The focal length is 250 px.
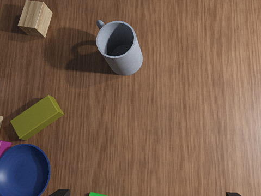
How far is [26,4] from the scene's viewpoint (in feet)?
1.80

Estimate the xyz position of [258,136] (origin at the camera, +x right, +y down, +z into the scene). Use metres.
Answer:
(0.230, 0.069, 0.424)

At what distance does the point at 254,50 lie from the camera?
1.540ft

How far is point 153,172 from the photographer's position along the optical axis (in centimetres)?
44.3

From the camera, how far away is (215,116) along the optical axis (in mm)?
449

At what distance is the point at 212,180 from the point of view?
420 mm

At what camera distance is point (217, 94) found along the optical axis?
0.46 metres

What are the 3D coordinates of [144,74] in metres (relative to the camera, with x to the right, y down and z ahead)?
(0.029, -0.046, 0.499)

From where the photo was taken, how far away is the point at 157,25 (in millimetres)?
523

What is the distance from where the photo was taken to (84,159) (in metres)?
0.47

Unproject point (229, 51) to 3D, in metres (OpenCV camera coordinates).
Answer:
(0.193, -0.090, 0.478)

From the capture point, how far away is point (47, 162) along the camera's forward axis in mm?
463
